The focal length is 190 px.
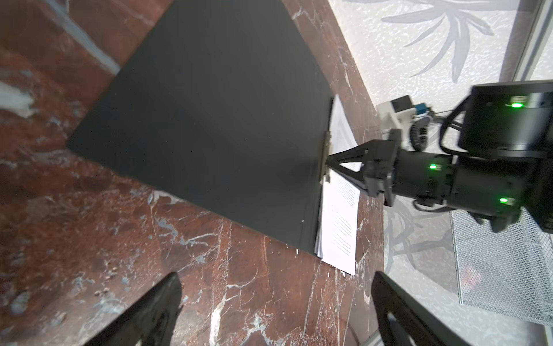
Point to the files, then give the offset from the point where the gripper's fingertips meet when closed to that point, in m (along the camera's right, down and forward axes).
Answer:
(340, 228), offset (0.138, 0.059, 0.314)

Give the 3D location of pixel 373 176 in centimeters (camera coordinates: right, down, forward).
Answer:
(11.8, 0.5, 23.4)

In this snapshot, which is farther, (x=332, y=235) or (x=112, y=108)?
(x=332, y=235)

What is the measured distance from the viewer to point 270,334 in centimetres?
22.8

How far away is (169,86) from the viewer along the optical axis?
15.8cm

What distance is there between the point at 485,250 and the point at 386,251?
0.889 ft

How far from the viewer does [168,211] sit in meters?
0.151

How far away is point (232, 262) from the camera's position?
19.3 cm

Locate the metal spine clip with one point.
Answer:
[326,161]

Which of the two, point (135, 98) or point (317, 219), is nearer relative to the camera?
point (135, 98)

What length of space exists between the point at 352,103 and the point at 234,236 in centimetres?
49.6

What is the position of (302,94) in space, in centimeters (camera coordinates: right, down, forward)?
(4.5, -12.2, 32.6)

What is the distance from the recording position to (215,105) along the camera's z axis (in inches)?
7.52

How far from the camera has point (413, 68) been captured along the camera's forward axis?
2.029 feet

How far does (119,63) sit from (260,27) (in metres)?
0.185

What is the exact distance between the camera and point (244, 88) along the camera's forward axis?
22.4cm

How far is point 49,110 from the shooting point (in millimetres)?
107

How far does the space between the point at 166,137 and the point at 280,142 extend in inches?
5.82

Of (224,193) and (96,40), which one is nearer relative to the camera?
(96,40)
